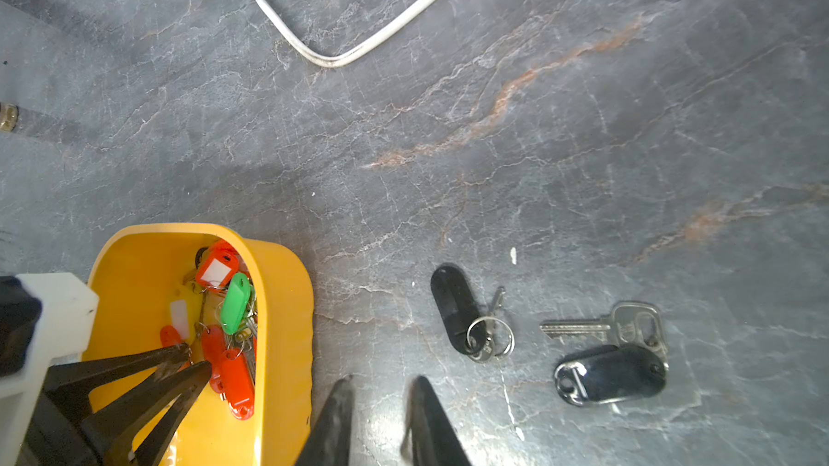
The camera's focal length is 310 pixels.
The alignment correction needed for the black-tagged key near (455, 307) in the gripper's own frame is 4.3 centimeters to the right and 4.3 centimeters down.
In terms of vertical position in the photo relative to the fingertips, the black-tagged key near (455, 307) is further up.
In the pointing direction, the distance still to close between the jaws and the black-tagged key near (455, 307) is 7.8 centimeters.
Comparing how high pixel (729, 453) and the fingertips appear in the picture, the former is lower.
